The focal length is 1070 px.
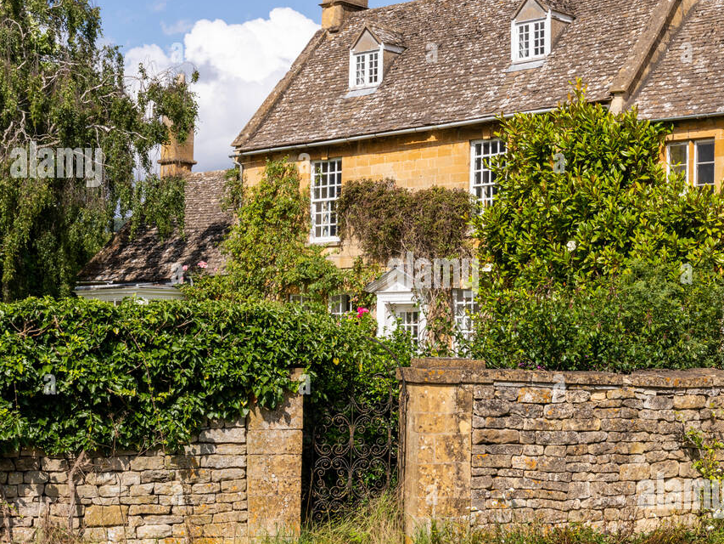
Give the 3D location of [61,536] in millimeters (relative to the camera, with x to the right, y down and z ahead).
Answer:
(-2900, 2559, 10504)

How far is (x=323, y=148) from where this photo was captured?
2574cm

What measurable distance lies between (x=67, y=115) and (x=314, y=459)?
15.5 m

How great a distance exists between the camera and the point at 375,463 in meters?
11.8

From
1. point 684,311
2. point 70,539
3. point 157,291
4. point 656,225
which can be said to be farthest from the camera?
point 157,291

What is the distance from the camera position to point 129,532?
1076 centimetres

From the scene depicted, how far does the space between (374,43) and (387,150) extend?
11.7ft

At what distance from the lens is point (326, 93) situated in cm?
2730

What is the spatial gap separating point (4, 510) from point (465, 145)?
577 inches

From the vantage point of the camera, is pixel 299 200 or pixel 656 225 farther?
pixel 299 200

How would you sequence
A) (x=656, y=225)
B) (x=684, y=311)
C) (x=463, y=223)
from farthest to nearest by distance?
(x=463, y=223) > (x=656, y=225) > (x=684, y=311)

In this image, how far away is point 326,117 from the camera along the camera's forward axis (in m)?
26.3

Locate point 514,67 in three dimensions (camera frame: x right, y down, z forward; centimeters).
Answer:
(338, -450, 2373)

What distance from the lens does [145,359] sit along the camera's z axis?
35.2 feet

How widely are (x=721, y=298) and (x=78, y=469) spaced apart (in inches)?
398

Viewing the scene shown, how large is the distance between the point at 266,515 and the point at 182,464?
1.00m

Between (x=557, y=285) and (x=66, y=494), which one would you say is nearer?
(x=66, y=494)

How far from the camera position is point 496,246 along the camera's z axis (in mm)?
20907

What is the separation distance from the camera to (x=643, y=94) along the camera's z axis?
20.8 meters

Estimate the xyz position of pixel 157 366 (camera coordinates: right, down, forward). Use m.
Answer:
(-2.02, 0.94, 10.75)

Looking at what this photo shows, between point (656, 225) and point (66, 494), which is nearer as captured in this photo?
point (66, 494)

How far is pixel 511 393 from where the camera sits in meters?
11.0

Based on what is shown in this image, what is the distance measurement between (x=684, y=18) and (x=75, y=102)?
44.7 ft
